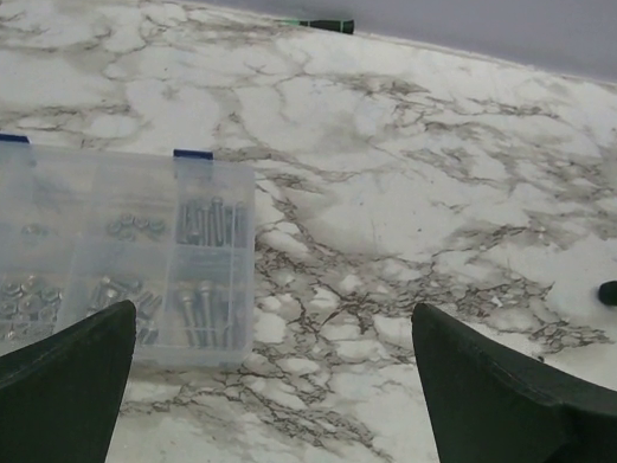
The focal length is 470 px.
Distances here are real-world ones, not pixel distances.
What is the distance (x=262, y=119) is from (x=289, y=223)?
11.1 cm

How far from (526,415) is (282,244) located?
0.265m

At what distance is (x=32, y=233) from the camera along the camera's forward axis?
274mm

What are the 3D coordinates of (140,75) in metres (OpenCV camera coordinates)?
(-0.147, -0.137, 0.408)

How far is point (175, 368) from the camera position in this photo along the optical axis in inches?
10.58

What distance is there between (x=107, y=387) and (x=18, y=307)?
0.168 metres

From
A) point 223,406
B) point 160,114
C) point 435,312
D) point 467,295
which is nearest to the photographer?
point 435,312

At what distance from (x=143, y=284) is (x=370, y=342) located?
0.149m

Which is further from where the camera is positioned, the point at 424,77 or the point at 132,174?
the point at 424,77

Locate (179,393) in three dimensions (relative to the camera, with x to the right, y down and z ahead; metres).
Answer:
(-0.075, 0.094, 0.261)

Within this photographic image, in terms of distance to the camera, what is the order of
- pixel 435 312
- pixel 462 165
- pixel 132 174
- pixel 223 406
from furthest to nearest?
pixel 462 165
pixel 132 174
pixel 223 406
pixel 435 312

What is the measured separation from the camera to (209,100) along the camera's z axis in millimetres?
406

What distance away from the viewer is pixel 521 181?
16.76 inches

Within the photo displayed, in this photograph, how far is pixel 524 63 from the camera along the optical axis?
0.548m

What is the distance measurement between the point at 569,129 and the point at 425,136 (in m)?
0.168

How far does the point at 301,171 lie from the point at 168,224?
0.130 metres

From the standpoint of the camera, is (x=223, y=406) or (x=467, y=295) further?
(x=467, y=295)

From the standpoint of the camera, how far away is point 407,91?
468 millimetres

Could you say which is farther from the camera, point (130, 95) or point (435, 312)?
point (130, 95)

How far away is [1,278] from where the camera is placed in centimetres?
25.4

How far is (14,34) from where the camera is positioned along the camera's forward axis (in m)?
0.405

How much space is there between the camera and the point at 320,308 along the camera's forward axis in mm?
312

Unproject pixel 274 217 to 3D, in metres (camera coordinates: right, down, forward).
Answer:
(-0.026, -0.010, 0.348)
